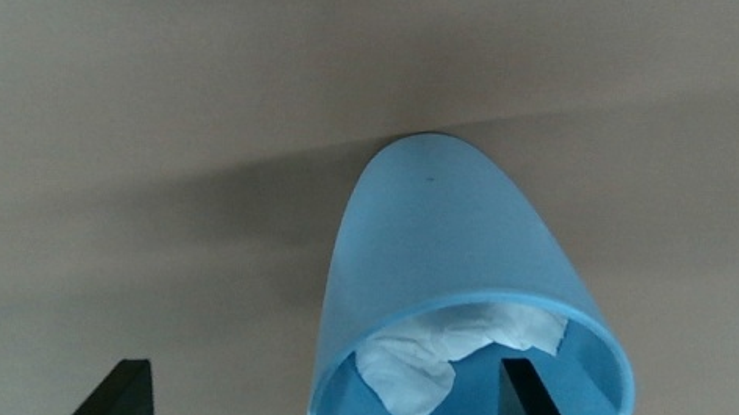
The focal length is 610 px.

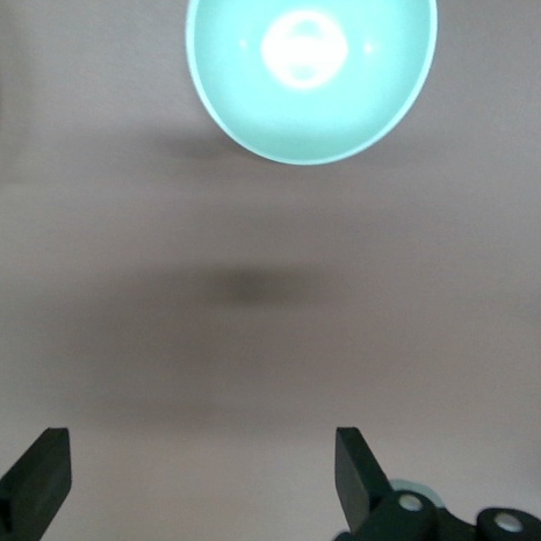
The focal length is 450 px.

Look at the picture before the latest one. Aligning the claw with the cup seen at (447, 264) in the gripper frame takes 2.9 cm to the right and 3.7 cm up.
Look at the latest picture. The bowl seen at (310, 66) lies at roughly 28.8 cm from the camera.
